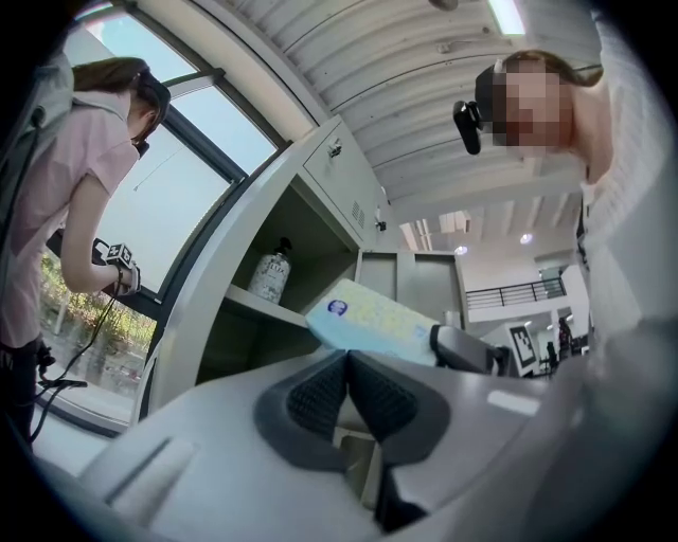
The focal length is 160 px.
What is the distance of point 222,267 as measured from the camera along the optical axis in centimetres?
13.5

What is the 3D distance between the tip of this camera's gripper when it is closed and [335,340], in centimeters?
4.4

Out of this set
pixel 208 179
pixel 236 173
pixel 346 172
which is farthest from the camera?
pixel 236 173

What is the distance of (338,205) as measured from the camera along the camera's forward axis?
0.333 m

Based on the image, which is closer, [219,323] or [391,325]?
[391,325]

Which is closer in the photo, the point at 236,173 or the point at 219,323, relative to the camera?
the point at 219,323

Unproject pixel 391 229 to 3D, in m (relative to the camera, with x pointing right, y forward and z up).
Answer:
(0.227, 0.683, 0.190)

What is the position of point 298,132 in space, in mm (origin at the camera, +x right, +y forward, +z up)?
(-325, 982, 1070)

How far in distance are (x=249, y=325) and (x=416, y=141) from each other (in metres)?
1.737

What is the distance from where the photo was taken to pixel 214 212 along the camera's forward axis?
0.621m

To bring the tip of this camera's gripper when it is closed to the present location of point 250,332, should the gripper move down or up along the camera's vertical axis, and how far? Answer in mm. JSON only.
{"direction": "down", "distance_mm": 160}

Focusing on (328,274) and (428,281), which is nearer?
(428,281)

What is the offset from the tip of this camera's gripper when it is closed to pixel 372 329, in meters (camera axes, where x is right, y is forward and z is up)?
(0.023, 0.037, -0.003)

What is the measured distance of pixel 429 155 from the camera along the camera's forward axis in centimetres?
115.8

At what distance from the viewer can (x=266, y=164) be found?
0.869 meters

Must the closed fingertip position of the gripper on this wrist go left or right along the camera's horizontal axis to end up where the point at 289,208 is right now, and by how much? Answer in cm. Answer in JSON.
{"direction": "left", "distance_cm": 11.2}

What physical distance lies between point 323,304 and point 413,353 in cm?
10.3

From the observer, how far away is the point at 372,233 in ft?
1.571

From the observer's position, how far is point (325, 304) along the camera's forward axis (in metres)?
0.174

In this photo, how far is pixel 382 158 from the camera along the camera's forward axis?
4.240 ft

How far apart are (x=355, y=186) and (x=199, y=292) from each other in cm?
43.7

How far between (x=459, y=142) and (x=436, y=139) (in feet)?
0.689

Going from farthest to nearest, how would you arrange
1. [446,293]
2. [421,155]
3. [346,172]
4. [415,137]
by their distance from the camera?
[421,155], [415,137], [346,172], [446,293]

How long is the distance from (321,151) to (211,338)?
0.586 metres

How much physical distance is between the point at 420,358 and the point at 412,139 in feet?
5.367

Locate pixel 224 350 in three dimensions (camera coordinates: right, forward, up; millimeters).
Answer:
(-366, 408, -250)

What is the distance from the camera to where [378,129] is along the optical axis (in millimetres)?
1059
